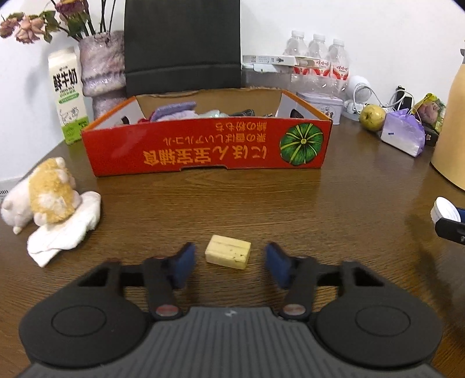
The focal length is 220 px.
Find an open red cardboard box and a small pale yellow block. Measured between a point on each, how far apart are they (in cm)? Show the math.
Open red cardboard box: pixel (203, 151), depth ≈ 25.5 cm
Small pale yellow block: pixel (228, 253), depth ≈ 15.6 cm
Offset in the image plane ≈ 9.9 cm
Depth offset = 25.5 − 15.6 = 9.9 cm
Distance = √(offset in the image plane² + depth offset²) = √(9.9² + 9.9²) = 14.0 cm
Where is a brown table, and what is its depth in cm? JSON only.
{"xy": [319, 203], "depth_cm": 22.0}
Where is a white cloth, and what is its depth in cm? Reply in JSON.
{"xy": [64, 232], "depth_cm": 16.1}
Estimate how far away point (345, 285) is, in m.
0.07
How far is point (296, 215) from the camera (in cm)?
20.7
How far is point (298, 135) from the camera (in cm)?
24.8
